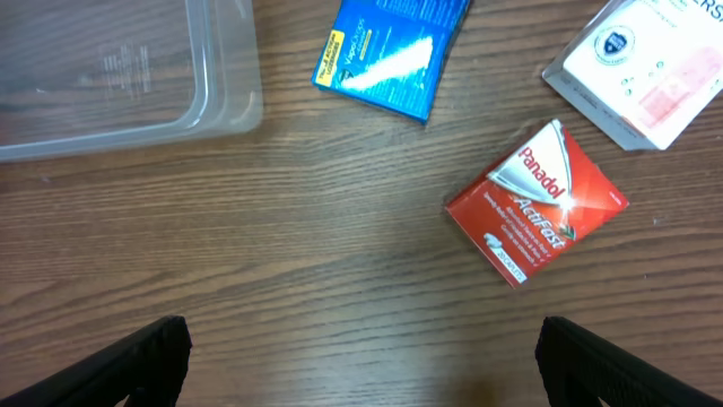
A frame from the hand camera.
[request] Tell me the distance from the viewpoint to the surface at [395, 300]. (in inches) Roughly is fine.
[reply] Close to 11 in.
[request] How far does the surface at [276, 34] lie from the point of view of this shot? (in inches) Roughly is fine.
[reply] It's about 11 in away.
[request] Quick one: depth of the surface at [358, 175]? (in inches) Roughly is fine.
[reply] 11 in.
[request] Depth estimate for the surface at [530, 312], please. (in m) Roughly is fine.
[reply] Around 0.26 m.
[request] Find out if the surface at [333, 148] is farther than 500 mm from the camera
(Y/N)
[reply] N
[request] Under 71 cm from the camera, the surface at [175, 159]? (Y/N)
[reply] Y
